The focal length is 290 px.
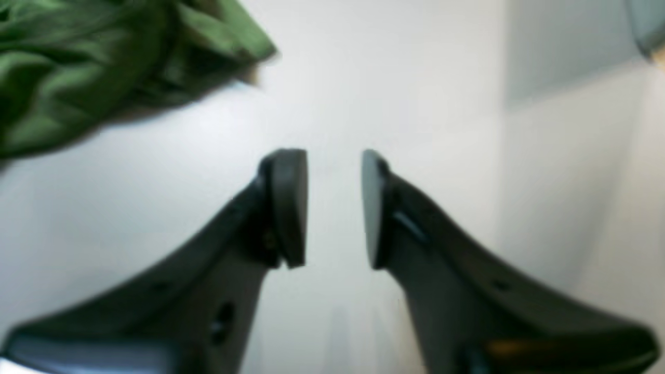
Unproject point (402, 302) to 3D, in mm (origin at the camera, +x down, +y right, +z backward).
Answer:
(96, 58, -236)

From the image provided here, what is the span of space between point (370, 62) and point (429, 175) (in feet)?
0.39

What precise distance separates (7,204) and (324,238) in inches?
10.63

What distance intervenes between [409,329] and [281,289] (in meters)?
0.11

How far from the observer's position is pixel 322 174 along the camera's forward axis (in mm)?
248

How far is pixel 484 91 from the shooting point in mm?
265

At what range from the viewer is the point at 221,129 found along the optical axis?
0.821ft

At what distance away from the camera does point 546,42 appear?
0.902ft

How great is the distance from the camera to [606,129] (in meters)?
0.27

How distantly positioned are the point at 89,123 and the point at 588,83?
1.510 feet

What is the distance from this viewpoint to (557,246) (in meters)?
0.25

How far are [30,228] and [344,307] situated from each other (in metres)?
0.27

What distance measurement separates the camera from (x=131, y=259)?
23.3cm

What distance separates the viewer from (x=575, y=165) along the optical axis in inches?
10.16

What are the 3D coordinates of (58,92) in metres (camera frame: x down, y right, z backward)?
(-0.076, -0.222, -0.226)

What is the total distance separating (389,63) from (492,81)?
0.10 metres

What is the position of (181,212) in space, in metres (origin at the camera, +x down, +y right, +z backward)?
(0.021, -0.128, -0.240)

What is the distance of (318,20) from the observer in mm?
267
